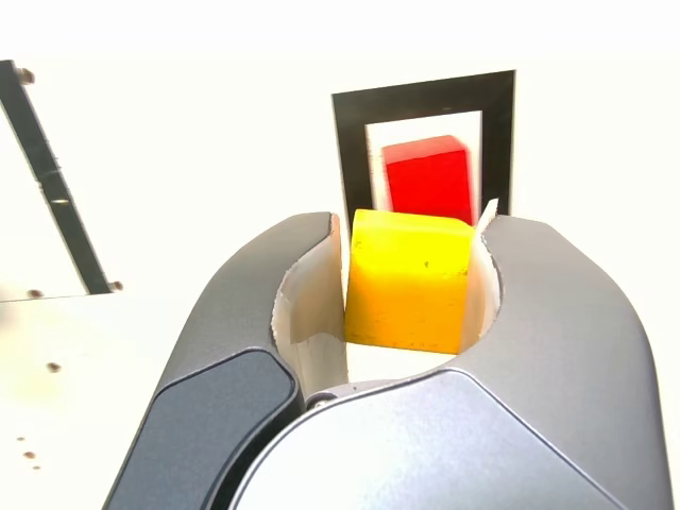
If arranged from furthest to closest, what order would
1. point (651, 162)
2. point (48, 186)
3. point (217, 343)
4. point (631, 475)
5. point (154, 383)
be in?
point (154, 383), point (48, 186), point (651, 162), point (217, 343), point (631, 475)

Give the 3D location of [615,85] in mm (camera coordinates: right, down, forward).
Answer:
(145, -89, 214)

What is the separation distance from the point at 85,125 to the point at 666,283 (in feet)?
1.205

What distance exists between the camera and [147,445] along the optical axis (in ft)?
0.201

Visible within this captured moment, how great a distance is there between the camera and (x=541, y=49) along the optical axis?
209 mm

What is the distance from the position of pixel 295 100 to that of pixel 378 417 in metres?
0.203

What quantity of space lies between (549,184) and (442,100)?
0.080 m

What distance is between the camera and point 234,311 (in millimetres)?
82

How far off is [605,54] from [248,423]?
0.244m

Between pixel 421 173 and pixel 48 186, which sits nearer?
pixel 421 173

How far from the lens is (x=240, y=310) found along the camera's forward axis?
0.269ft

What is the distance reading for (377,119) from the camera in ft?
0.749

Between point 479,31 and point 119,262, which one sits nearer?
point 479,31

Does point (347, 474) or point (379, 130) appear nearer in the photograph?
point (347, 474)

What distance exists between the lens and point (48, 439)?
0.358m

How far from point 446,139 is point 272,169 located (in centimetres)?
10.0

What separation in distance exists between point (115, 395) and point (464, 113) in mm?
330

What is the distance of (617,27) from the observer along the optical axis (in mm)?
203

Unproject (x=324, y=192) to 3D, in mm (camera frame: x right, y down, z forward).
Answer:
(-7, -37, 248)

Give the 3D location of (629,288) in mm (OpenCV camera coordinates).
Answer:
(187, 21, 262)

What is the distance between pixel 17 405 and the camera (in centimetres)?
34.3

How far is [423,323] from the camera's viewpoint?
111 millimetres

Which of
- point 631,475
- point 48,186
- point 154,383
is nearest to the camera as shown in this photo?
point 631,475
